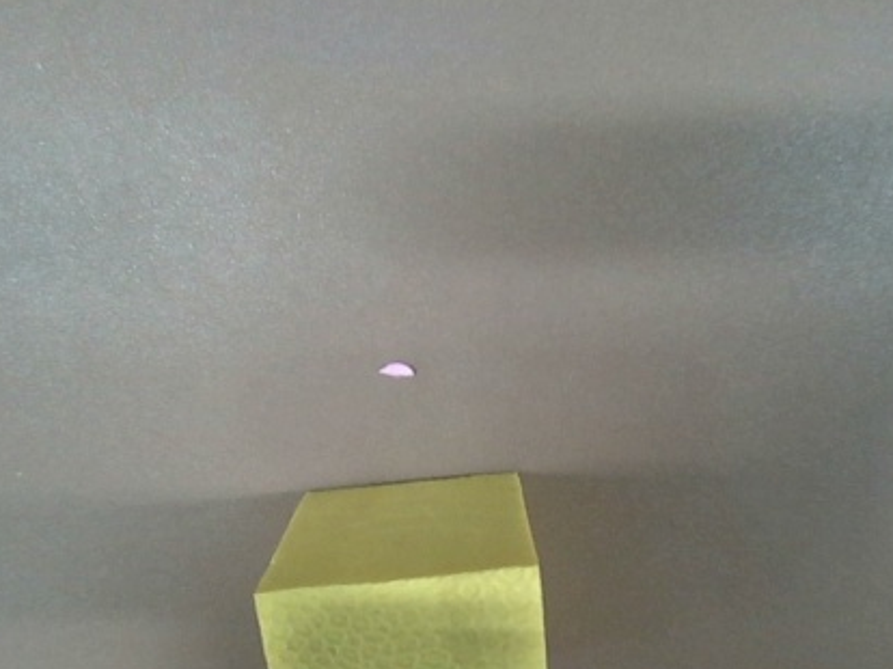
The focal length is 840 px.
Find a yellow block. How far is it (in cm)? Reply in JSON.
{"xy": [397, 594], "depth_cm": 17.5}
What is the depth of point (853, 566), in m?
0.25
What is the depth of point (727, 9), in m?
0.20
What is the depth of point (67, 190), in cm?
21.1
